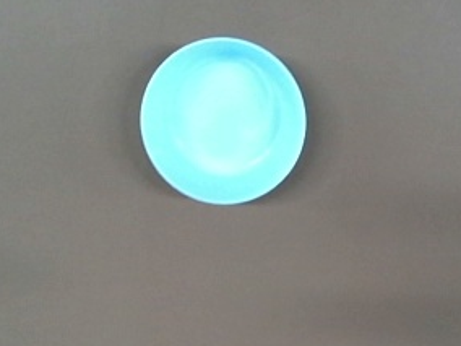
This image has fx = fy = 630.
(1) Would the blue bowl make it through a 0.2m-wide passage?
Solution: Yes
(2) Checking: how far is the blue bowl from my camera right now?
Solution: 0.50m
